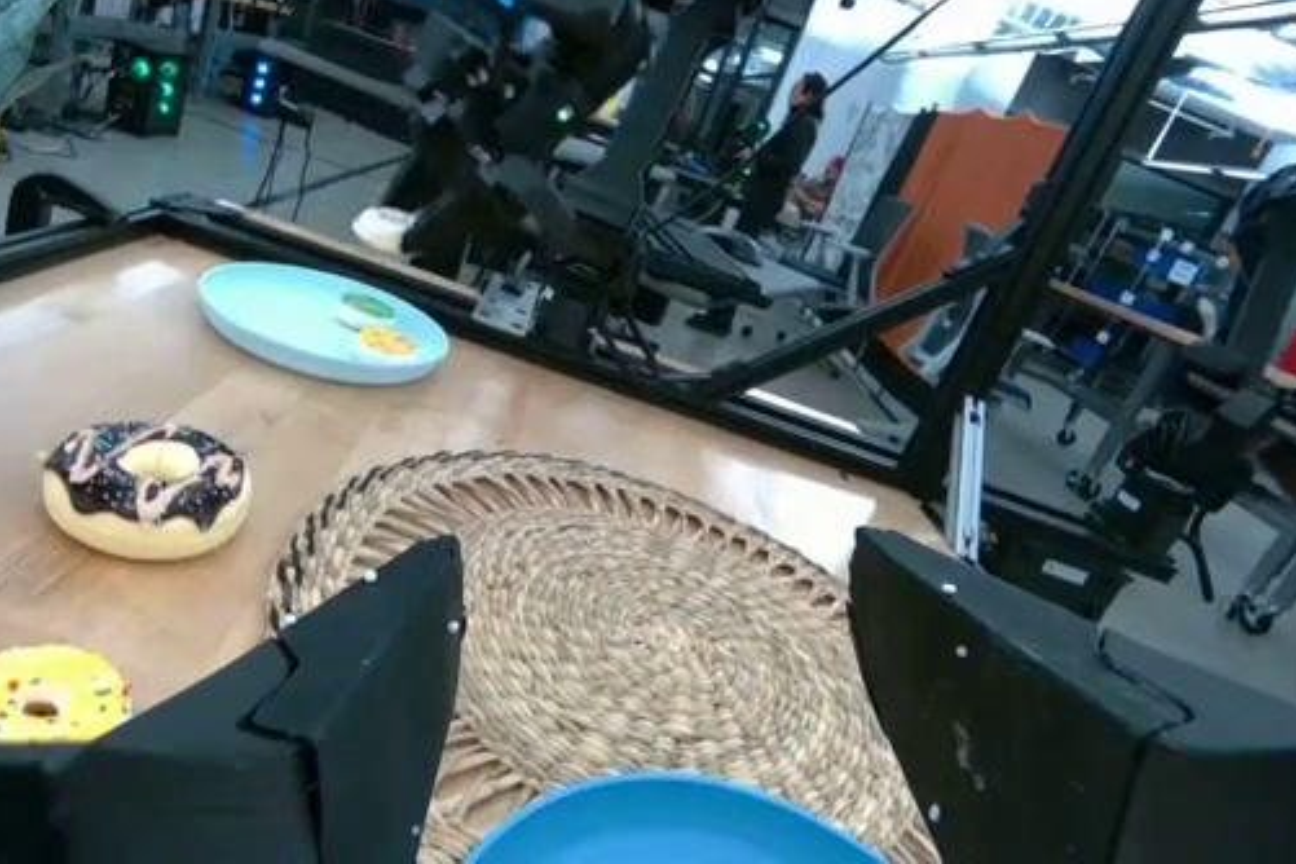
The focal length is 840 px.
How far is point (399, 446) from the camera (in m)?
0.523
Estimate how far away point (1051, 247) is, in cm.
69.0
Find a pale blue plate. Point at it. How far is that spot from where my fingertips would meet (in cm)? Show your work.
Where the fingertips would meet: at (651, 555), depth ≈ 11.0 cm
Pale blue plate: at (270, 303), depth ≈ 62.2 cm
Ahead = object depth − fingertip depth = 62.2 − 11.0 = 51.2 cm
Right of the fingertips ≈ -23.6 cm
Down from the fingertips ≈ -9.7 cm
Distance = √(ahead² + right² + down²) = √(51.2² + (-23.6)² + (-9.7)²) = 57.2 cm
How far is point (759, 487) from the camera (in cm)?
67.1
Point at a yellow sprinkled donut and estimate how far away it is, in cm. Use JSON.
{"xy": [45, 694], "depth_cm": 25.6}
